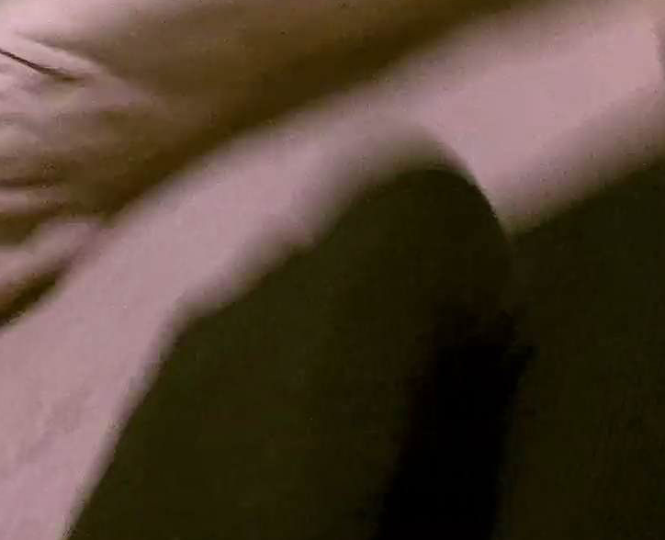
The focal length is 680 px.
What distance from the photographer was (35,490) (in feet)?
1.225

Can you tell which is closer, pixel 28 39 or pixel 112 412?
pixel 112 412

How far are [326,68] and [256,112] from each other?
0.229 ft

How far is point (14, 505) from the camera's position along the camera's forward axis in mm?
378

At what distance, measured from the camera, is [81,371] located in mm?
438

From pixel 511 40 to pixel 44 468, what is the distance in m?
0.383

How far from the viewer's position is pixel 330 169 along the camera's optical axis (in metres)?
0.416

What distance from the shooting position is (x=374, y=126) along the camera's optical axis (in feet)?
1.371

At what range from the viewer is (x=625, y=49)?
1.034ft

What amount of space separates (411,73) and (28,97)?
12.83 inches

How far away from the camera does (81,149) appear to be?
548 millimetres

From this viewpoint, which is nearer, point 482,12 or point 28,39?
point 482,12

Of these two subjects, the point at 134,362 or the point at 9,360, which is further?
the point at 9,360

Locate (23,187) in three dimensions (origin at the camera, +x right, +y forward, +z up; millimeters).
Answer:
(-277, 576, 83)

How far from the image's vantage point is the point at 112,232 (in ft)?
1.912

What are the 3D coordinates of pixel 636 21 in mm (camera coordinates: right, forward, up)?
(161, 325, 138)

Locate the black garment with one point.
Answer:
(337, 399)

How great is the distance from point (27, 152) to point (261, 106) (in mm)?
212
